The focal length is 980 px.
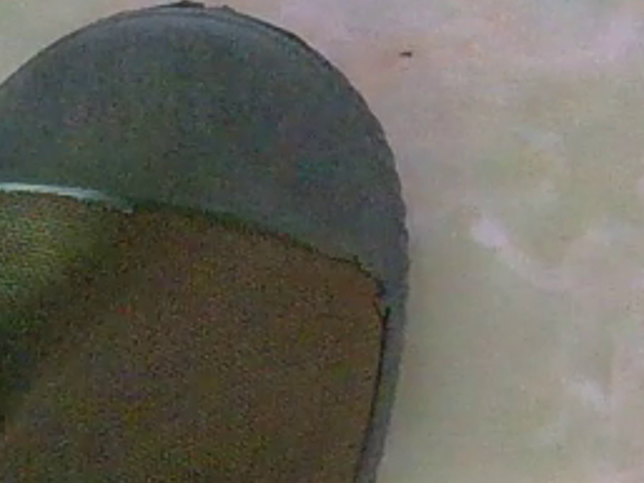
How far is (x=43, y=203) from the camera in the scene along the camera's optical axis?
0.545 feet

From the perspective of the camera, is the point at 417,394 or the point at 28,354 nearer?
the point at 28,354

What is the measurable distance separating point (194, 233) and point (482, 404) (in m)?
0.07

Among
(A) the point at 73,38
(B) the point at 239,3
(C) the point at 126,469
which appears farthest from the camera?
(B) the point at 239,3

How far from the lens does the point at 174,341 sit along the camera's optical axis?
0.15m

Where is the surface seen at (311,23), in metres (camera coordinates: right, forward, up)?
(-0.002, 0.205, 0.044)

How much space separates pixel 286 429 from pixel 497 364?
0.05 m

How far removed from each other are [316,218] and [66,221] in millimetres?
42

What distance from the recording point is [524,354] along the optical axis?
0.600ft

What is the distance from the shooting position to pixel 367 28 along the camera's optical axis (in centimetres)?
20.3

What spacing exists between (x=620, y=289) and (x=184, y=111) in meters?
0.09

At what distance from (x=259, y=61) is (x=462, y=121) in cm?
4.9

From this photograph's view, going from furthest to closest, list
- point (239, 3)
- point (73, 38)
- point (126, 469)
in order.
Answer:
point (239, 3)
point (73, 38)
point (126, 469)

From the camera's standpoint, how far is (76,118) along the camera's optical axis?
0.17 metres

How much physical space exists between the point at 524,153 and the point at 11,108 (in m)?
0.09

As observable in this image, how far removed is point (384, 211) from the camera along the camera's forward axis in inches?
6.35

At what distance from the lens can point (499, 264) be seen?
187 mm

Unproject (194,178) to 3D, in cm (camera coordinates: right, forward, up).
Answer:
(-2.0, 16.0, 1.0)

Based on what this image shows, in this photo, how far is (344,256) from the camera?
6.11 inches

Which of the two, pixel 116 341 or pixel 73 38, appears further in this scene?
pixel 73 38

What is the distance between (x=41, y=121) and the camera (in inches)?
6.67

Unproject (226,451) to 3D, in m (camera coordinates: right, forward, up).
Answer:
(-0.014, 0.146, -0.032)

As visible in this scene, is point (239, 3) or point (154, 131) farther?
point (239, 3)
